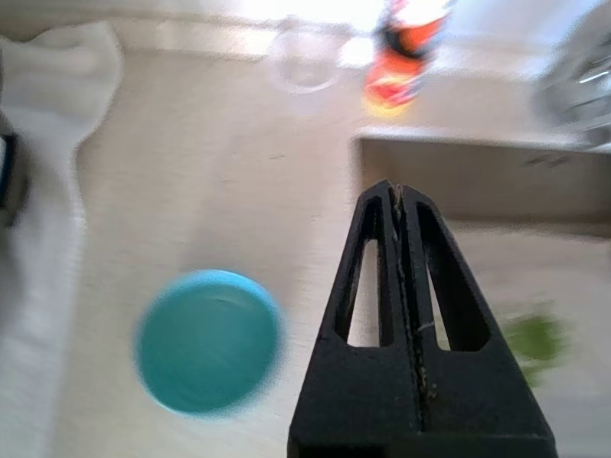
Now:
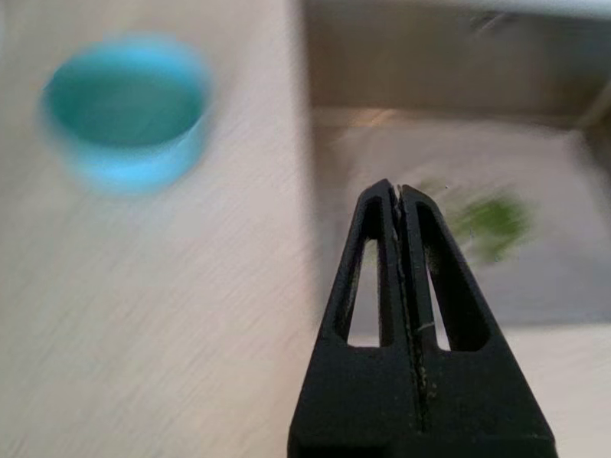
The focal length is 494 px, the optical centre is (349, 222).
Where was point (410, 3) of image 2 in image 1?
[468, 148]
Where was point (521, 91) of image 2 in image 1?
[568, 208]
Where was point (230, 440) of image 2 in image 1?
out of view
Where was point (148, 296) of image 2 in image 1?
out of view
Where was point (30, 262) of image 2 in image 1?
out of view
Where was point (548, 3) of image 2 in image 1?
[606, 147]
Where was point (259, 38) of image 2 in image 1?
[323, 211]
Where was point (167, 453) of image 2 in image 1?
out of view
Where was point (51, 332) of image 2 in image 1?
out of view
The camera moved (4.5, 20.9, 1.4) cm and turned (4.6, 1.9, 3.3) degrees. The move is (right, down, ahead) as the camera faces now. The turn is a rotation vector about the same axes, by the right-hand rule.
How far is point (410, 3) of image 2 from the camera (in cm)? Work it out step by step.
In image 1: (468, 148)
Lens distortion: small
Without the rotation = (468, 148) rotated by (-4.6, -1.9, -3.3) degrees = (447, 182)
Shift in y = 182 - 3 = 179 px
Pixels from centre = 182 - 222 = -40 px
Depth = (focal length × move down - pixels from centre × move ahead) / shift = (494 × 20.9 - (-40) × 1.4) / 179 = (10324.6 - (-56)) / 179 = 10380.6 / 179 = 58.0 cm
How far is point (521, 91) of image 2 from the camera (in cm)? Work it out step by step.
In image 1: (568, 208)
Lens distortion: small
Without the rotation = (568, 208) rotated by (-4.6, -1.9, -3.3) degrees = (549, 236)
Shift in y = 236 - 91 = 145 px
Pixels from centre = 236 - 222 = 14 px
Depth = (focal length × move down - pixels from centre × move ahead) / shift = (494 × 20.9 - 14 × 1.4) / 145 = (10324.6 - 19.6) / 145 = 10305 / 145 = 71.1 cm
